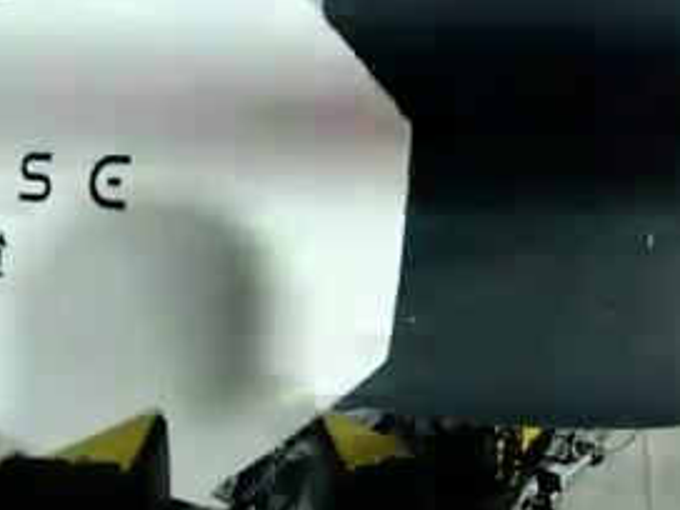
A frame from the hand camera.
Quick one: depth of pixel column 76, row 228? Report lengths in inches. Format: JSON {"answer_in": 5.3}
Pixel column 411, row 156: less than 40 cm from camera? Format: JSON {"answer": true}
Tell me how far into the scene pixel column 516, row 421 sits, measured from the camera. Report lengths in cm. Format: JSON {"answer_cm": 23.2}
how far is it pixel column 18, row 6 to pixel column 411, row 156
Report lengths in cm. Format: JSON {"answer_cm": 15.0}
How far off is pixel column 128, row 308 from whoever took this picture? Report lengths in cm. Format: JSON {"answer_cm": 13.2}
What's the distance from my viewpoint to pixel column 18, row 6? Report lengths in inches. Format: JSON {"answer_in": 5.6}
